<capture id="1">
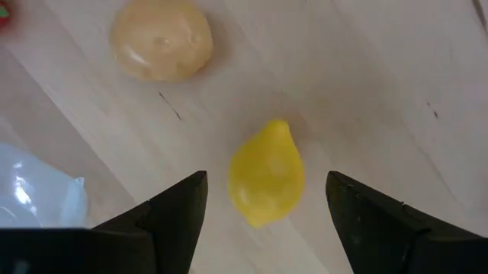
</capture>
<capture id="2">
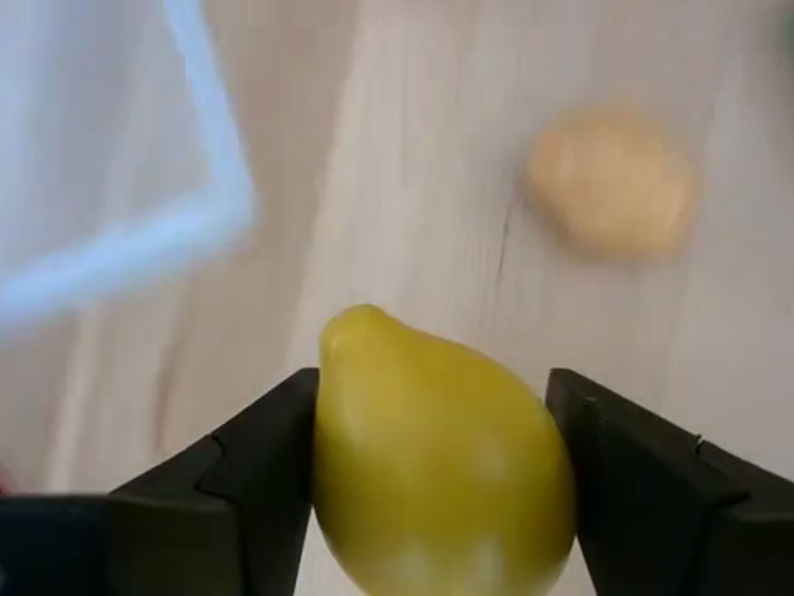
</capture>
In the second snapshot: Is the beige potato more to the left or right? Right
